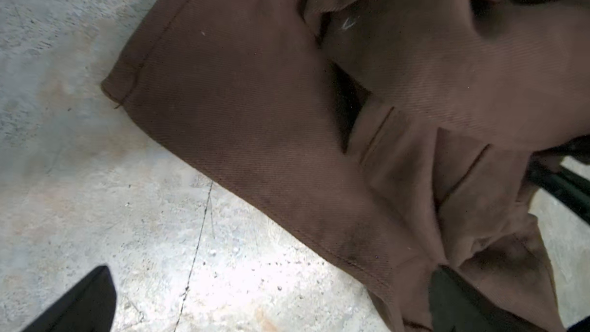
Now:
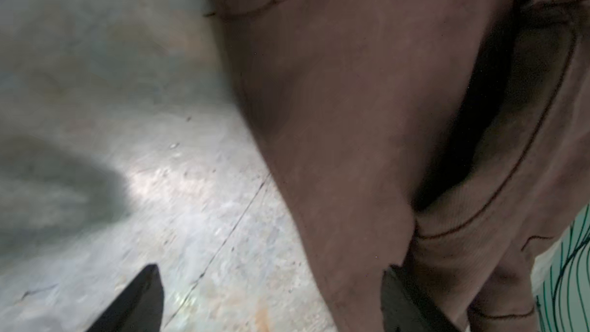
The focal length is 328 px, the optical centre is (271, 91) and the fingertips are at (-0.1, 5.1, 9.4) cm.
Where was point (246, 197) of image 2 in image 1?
[196, 222]
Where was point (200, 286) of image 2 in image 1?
[189, 297]
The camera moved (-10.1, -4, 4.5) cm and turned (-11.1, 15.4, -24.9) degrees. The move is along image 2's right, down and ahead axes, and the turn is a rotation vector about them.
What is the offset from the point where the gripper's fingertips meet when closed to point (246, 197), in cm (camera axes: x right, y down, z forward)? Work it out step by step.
Same point in image 1: (196, 222)
Lens distortion: small
Without the rotation = (196, 222) rotated by (11.1, -15.4, 24.9) degrees = (63, 100)
Disparity in x = 63 - 246 = -183 px
Pixels from centre = 63 - 271 = -208 px
Depth = (focal length * move right - pixels from centre * move ahead) / disparity = (328 * (-10.1) - (-208) * 4.5) / (-183) = (-3312.8 - (-936)) / (-183) = -2376.8 / (-183) = 13.0 cm
Right of the camera ~ -1.0 cm
Down from the camera ~ 3.9 cm
Offset = (right, down, depth) - fingertips = (-1.0, 3.9, 13.0) - (-0.1, 5.1, 9.4) = (-0.9, -1.2, 3.6) cm
Between the fingers? no
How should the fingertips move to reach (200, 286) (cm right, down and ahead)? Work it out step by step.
Same point in image 1: (189, 297)
Lens distortion: small
Without the rotation = (189, 297) rotated by (11.1, -15.4, 24.9) degrees = (27, 167)
Disparity in x = 27 - 200 = -173 px
Pixels from centre = 27 - 271 = -244 px
Depth = (focal length * move right - pixels from centre * move ahead) / disparity = (328 * (-10.1) - (-244) * 4.5) / (-173) = (-3312.8 - (-1098)) / (-173) = -2214.8 / (-173) = 12.8 cm
Right of the camera ~ -2.8 cm
Down from the camera ~ 7.1 cm
Offset = (right, down, depth) - fingertips = (-2.8, 7.1, 12.8) - (-0.1, 5.1, 9.4) = (-2.7, 2.0, 3.4) cm
Between the fingers? no
